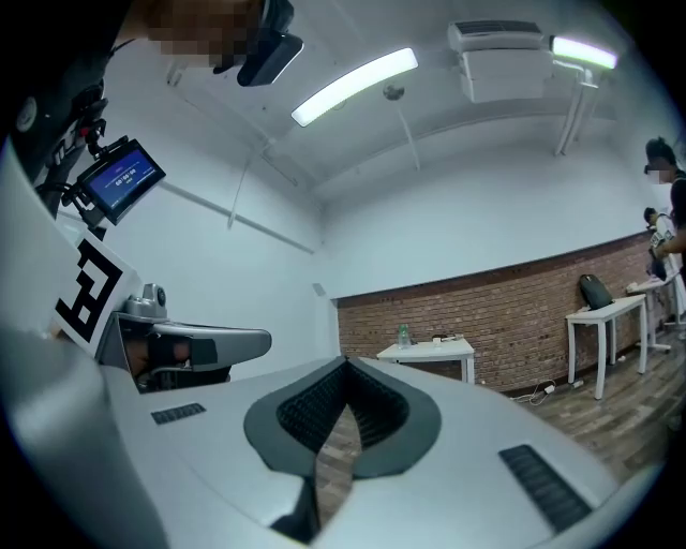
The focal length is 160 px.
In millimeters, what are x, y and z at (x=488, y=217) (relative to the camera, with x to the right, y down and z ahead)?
(1621, -703, 1411)

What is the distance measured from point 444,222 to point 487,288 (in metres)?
0.908

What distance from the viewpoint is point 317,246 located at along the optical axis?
99.64 inches

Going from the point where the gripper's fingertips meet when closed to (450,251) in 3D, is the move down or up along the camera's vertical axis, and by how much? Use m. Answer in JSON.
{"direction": "up", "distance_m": 0.361}

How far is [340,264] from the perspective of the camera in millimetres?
2387

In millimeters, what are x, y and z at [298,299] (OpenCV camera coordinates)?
(-615, 272, 2036)

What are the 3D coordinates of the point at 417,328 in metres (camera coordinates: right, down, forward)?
(0.853, 0.594, 1.779)

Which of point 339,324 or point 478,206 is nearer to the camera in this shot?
point 478,206

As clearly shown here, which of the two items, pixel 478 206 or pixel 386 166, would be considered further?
pixel 386 166

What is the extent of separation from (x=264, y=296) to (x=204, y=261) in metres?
0.694

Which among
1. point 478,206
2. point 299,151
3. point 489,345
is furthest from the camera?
point 299,151

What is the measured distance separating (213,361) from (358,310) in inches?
87.15

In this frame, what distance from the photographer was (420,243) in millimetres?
1810

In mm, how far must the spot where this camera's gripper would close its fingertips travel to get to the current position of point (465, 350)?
1440

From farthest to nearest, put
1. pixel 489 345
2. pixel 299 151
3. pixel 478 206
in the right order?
pixel 299 151 > pixel 478 206 > pixel 489 345

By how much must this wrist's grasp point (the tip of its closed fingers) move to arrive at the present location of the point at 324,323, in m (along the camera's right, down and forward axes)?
(-0.302, 0.587, 2.145)

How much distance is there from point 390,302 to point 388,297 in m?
0.076

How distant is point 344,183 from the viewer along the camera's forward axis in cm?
237.2

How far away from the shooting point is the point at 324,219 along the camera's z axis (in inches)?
108.31

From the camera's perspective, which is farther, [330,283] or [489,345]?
[330,283]

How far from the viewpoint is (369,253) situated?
2.160 metres

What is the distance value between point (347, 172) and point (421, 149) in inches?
43.45

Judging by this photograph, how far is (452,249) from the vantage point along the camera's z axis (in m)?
1.596

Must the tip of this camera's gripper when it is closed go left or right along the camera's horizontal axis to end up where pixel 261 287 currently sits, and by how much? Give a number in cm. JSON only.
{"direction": "left", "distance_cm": 90.2}

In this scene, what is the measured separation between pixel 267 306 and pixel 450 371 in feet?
7.100

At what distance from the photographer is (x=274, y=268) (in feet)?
5.910

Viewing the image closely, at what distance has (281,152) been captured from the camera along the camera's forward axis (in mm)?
1835
